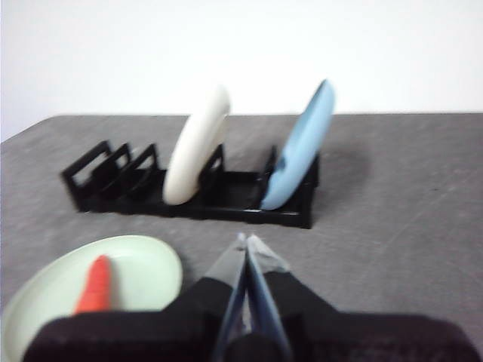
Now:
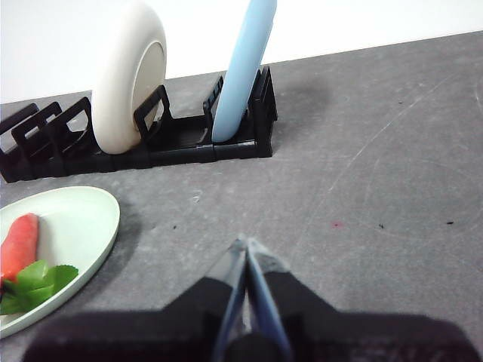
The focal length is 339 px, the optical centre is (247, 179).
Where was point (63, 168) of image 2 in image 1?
[128, 208]
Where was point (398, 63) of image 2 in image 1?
[438, 139]
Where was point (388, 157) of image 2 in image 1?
[416, 252]
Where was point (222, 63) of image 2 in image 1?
[270, 108]
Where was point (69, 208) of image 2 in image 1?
[135, 254]
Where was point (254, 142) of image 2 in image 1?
[297, 214]
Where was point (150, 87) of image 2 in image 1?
[213, 149]
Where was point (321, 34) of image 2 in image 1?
[368, 95]
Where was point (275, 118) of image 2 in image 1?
[317, 185]
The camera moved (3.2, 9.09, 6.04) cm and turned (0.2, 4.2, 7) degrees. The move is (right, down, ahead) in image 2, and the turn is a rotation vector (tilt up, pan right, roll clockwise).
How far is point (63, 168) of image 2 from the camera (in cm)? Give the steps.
In image 1: (128, 208)
Lens distortion: small
With the camera's turn undone = (128, 208) rotated by (-0.2, -4.2, -7) degrees = (104, 226)
Parallax in y = 226 − 168 = 58 px
Pixels from centre = 226 − 179 = 47 px
Depth = (focal length × move down − pixels from centre × move ahead) ÷ parallax = (339 × 9.09 − 47 × 6.04) ÷ 58 = (3081.51 − 283.88) ÷ 58 = 2797.63 ÷ 58 = 48.2 cm
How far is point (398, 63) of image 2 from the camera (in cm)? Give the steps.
In image 1: (438, 139)
Lens distortion: small
With the camera's turn undone = (438, 139) rotated by (-0.2, -4.2, -7) degrees = (401, 121)
Parallax in y = 121 − 63 = 58 px
Pixels from centre = 121 − 179 = -58 px
Depth = (focal length × move down − pixels from centre × move ahead) ÷ parallax = (339 × 9.09 − (-58) × 6.04) ÷ 58 = (3081.51 − (-350.32)) ÷ 58 = 3431.83 ÷ 58 = 59.2 cm
